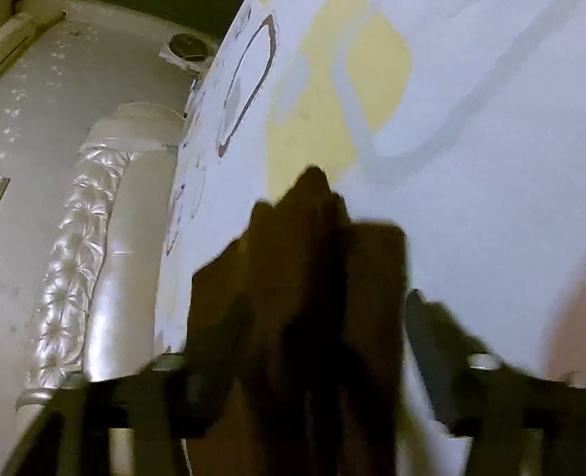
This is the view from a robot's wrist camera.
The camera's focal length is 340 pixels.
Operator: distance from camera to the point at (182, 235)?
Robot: About 78.6 cm
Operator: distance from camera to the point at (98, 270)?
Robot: About 118.8 cm
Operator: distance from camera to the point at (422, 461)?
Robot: About 9.8 cm
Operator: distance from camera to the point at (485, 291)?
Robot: About 8.9 cm
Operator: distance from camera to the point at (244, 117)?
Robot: About 42.4 cm
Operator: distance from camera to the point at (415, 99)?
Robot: About 12.6 cm
